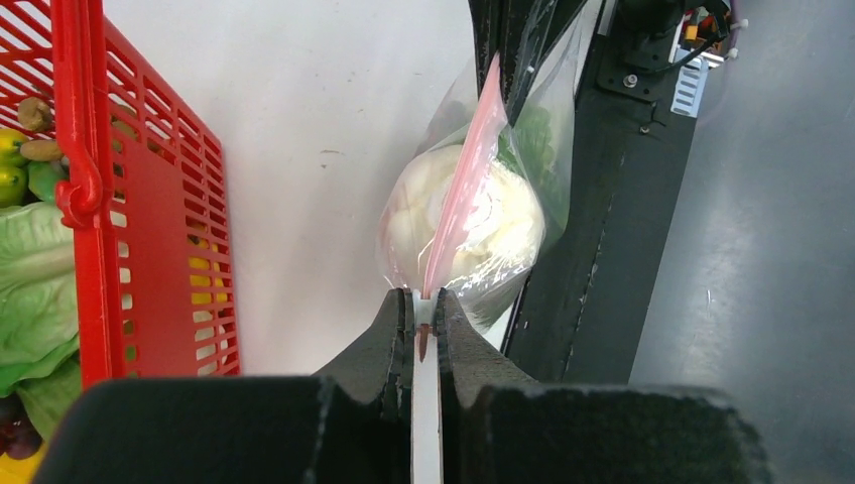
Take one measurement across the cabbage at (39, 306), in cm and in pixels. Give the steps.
Actual size ≈ 12.1 cm
Edges: (39, 203), (39, 377)
Apparent size = 377 - 203 = 174 px
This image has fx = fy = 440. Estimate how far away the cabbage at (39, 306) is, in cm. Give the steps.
Distance = focal length × actual size / apparent size = 440 × 12.1 / 174 = 30.6 cm
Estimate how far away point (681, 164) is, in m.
0.467
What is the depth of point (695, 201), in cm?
46.7
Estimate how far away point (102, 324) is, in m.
0.215
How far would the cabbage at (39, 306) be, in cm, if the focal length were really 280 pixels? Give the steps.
Distance = focal length × actual size / apparent size = 280 × 12.1 / 174 = 19.5 cm
